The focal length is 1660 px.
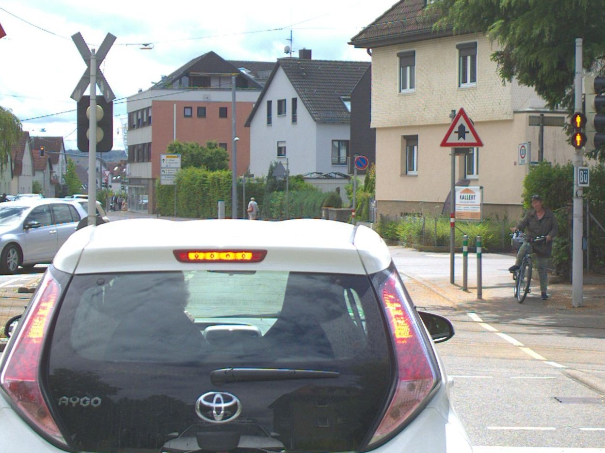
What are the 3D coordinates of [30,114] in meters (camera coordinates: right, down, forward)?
(-11.94, -4.88, 72.84)

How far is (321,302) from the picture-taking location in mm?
5170

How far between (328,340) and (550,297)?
21812 millimetres

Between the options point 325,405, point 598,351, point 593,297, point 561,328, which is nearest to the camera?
point 325,405

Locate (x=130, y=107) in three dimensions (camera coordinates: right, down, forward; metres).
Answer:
(-3.12, -2.14, 30.04)

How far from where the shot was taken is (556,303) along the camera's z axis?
84.6 feet

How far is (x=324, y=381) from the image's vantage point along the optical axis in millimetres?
4980

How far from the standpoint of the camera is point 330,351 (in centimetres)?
507

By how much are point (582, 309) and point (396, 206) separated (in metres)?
33.3

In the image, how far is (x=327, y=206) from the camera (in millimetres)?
78205

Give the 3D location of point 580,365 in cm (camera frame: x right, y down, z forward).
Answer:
(297, 148, 1781)

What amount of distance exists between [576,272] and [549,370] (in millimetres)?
12215

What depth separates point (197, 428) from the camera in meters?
4.89

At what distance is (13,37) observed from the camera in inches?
680

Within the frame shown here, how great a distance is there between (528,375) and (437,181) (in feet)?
129

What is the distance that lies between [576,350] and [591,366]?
1673 millimetres

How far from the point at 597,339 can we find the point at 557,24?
21.6ft

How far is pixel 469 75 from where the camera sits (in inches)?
2102

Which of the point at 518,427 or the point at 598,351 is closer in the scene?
the point at 518,427

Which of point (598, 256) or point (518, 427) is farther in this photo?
point (598, 256)

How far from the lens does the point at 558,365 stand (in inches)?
694

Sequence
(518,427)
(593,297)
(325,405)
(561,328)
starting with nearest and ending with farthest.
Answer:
1. (325,405)
2. (518,427)
3. (561,328)
4. (593,297)

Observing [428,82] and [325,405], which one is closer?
[325,405]
